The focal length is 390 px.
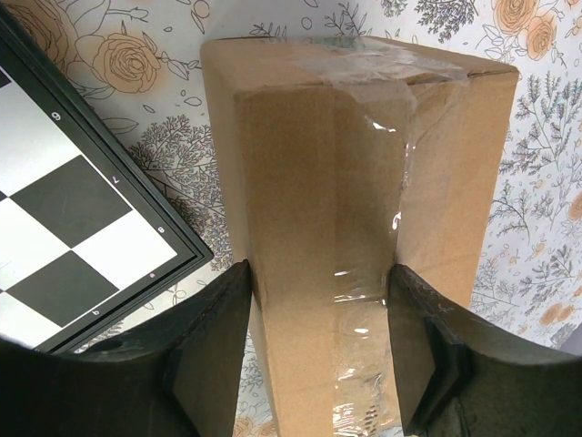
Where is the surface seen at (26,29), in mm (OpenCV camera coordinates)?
(-110, -79, 175)

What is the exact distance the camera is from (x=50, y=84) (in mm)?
168

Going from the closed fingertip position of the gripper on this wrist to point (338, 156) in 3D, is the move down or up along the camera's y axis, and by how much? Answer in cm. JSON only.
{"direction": "up", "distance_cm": 3.8}

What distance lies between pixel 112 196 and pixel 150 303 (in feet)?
0.290

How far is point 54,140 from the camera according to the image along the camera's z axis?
17.9cm

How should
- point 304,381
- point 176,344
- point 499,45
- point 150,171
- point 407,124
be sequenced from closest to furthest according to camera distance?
point 176,344, point 407,124, point 304,381, point 150,171, point 499,45

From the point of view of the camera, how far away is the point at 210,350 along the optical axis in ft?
0.297

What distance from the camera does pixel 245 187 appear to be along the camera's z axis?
11.2 cm

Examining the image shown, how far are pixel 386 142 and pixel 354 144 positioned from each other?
0.011 metres

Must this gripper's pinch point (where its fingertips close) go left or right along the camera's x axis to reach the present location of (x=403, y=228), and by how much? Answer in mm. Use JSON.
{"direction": "right", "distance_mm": 26}

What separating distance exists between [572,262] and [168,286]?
18.96 inches

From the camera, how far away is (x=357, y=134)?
11.0 cm

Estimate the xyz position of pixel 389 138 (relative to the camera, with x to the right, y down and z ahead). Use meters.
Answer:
(0.029, -0.023, 0.113)

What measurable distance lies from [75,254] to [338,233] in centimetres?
14.6

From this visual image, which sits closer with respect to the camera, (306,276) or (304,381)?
(306,276)

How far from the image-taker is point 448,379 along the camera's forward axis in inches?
2.94

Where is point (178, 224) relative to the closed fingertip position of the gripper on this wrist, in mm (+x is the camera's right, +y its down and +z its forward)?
(-73, -17, 69)

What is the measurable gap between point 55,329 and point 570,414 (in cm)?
24.2

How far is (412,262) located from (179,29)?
0.154 m

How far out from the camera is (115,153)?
189mm

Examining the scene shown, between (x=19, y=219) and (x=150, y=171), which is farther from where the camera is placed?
(x=150, y=171)

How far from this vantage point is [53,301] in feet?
0.700

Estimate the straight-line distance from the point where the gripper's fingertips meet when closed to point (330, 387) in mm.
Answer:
57

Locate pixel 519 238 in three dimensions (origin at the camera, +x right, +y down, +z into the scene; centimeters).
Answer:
(24.1, 2.0, 38.8)

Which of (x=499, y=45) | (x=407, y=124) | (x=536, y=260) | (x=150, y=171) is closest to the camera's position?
(x=407, y=124)

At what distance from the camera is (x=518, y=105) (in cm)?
29.9

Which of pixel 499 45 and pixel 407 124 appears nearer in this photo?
pixel 407 124
